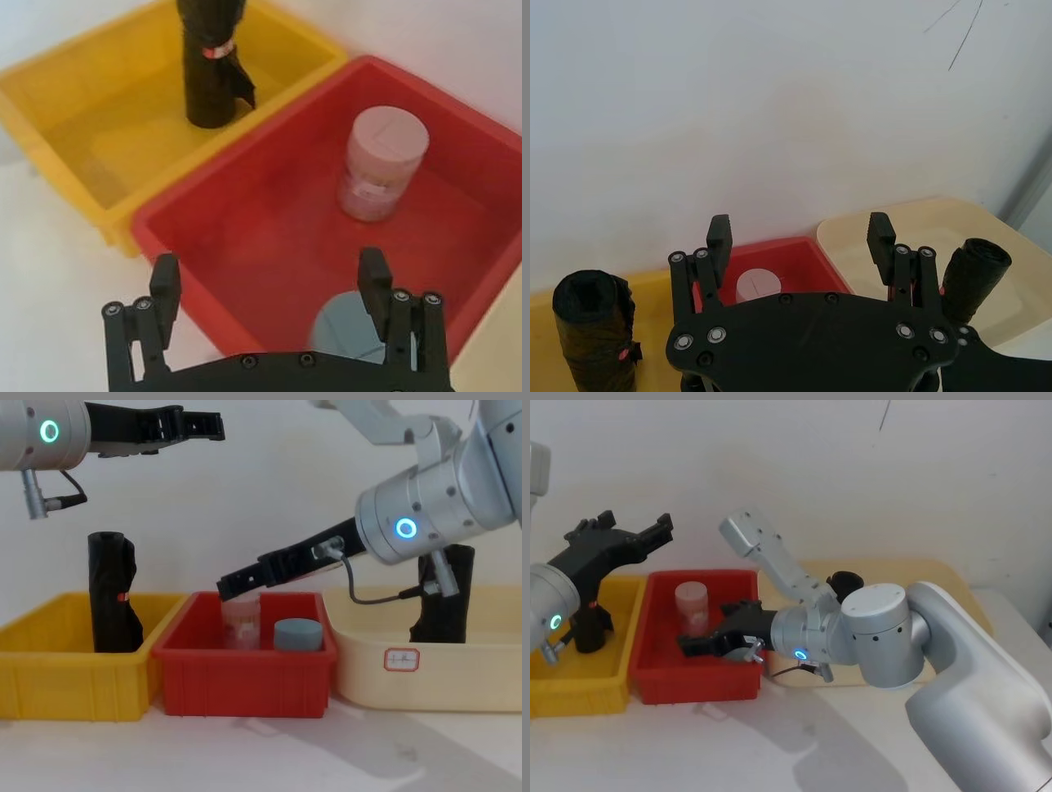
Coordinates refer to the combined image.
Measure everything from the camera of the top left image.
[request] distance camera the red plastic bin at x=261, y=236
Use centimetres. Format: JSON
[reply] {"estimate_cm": 32.4}
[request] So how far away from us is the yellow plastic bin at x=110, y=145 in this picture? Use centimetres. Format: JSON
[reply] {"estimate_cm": 37.6}
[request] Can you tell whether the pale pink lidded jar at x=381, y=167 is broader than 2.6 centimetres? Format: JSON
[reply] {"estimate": true}
